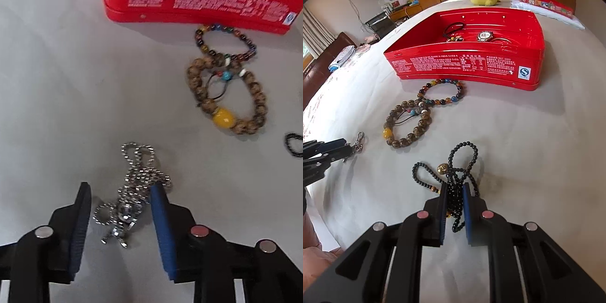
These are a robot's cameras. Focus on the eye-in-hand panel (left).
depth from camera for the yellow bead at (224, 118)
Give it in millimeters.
Around 158 millimeters.
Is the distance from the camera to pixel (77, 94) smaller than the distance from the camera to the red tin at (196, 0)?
Yes.
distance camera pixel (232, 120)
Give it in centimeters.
The depth is 16.0 centimeters.
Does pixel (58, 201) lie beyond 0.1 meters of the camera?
Yes.
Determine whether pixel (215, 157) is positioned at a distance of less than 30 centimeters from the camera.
Yes.
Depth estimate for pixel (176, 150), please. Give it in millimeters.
It's 152 millimeters away.
